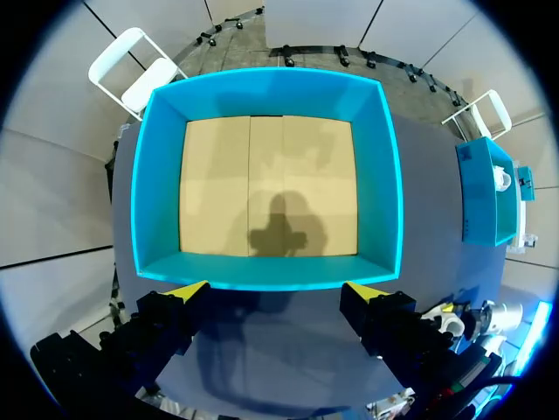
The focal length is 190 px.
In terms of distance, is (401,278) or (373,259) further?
(401,278)

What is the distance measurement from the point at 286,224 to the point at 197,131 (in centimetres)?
26.5

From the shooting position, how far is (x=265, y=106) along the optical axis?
0.995ft

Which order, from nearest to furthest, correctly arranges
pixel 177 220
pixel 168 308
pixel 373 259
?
pixel 168 308 < pixel 373 259 < pixel 177 220

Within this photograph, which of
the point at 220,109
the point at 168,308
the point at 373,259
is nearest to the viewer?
the point at 168,308

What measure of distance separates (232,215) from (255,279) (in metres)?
0.151

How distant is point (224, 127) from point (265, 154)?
0.348ft

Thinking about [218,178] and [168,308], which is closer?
[168,308]

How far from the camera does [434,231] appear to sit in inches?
13.65

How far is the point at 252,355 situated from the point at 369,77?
1953 millimetres

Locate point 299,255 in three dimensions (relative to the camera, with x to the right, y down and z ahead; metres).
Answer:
(0.040, 0.076, 0.339)

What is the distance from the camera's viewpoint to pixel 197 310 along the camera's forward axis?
0.284 feet

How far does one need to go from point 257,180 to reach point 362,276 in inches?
9.50

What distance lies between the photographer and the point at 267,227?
0.339 meters

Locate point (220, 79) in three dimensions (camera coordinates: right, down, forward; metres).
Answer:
(-0.086, -0.203, 0.213)

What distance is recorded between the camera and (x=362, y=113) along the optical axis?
0.279 metres

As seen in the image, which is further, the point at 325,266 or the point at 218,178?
the point at 218,178

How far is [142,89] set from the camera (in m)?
0.704

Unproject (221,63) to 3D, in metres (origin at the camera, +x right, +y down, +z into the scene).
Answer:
(-0.467, -1.252, 1.101)

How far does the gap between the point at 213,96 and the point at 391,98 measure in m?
1.635

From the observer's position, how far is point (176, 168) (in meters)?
0.321

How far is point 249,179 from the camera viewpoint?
13.33 inches

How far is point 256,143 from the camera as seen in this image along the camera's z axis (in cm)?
33.8
